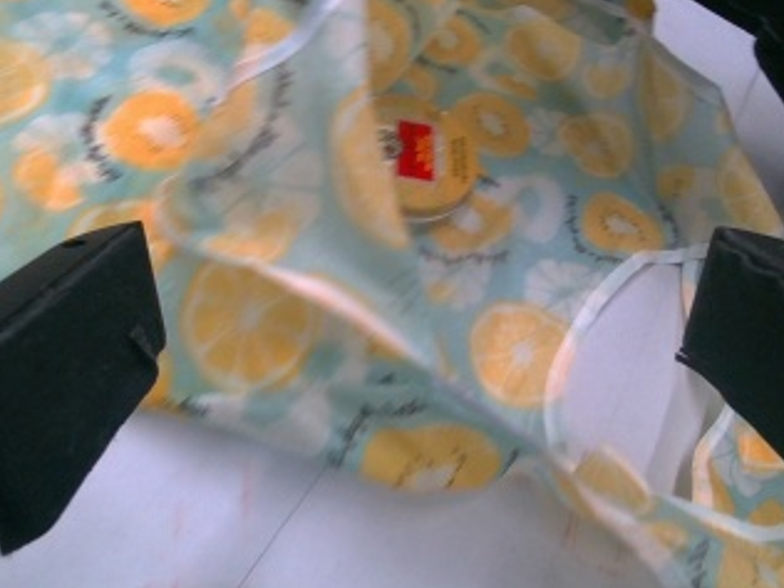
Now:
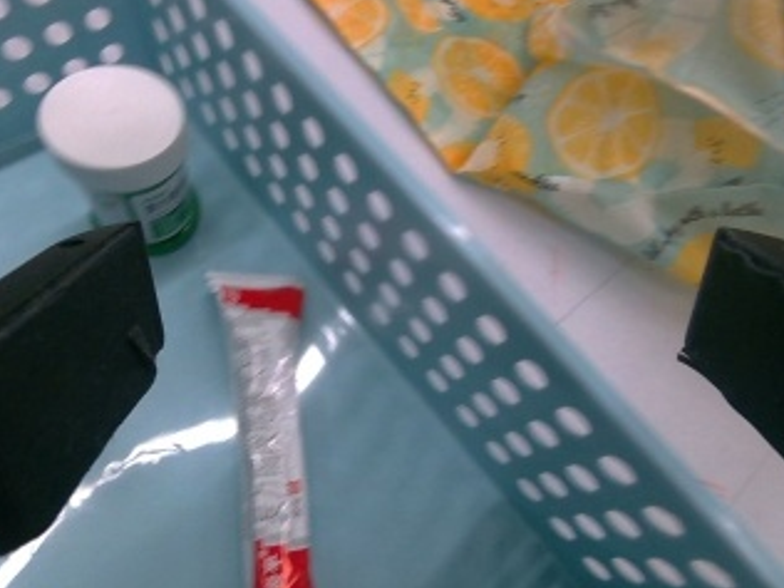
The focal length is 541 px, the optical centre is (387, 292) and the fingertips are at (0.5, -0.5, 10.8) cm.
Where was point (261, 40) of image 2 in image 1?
out of view
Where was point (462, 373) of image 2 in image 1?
out of view
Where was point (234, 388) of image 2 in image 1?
out of view
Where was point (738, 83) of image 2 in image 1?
[363, 263]
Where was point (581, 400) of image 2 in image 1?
out of view
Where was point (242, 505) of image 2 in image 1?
out of view
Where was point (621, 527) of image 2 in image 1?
out of view
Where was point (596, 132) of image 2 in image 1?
[237, 333]
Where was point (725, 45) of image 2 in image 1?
[340, 220]
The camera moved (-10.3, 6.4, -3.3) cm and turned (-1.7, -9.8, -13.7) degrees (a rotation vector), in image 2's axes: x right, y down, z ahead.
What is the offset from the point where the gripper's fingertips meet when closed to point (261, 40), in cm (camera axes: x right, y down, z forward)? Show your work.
Match in image 1: out of view, so can't triangulate
Estimated depth: about 15.0 cm
Right of the camera = (x - centre x) * depth / focal length = (261 - 387) * 15.0 / 541 = -3.5 cm
Down from the camera = (y - centre y) * depth / focal length = (40 - 292) * 15.0 / 541 = -7.0 cm
From the fingertips = (right, down, depth) - fingertips = (-3.5, -7.0, 15.0) - (0.5, -0.5, 10.8) = (-4.0, -6.5, 4.2) cm
Between the fingers? no
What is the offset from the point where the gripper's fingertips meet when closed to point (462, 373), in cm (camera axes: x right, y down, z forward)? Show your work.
Match in image 1: out of view, so can't triangulate
Estimated depth: about 16.2 cm
Right of the camera = (x - centre x) * depth / focal length = (462 - 387) * 16.2 / 541 = 2.2 cm
Down from the camera = (y - centre y) * depth / focal length = (373 - 292) * 16.2 / 541 = 2.4 cm
From the fingertips = (right, down, depth) - fingertips = (2.2, 2.4, 16.2) - (0.5, -0.5, 10.8) = (1.7, 2.9, 5.4) cm
Between the fingers? no
